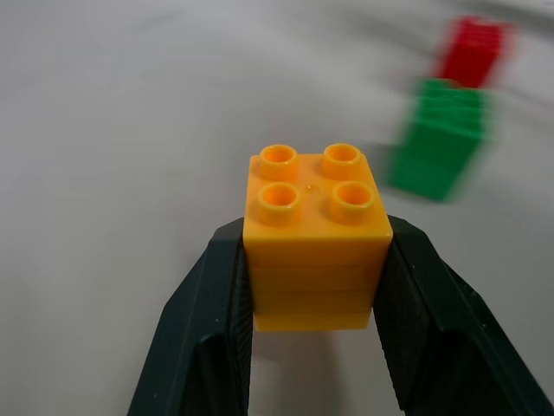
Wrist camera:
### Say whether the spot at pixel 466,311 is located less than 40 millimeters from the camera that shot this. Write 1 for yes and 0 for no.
0

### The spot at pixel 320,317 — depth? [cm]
about 9.1 centimeters

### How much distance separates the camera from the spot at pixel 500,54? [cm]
about 16.7 centimeters

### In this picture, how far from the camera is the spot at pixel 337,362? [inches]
about 3.8 inches

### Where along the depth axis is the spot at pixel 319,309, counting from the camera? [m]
about 0.089 meters

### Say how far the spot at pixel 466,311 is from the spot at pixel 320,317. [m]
about 0.040 meters

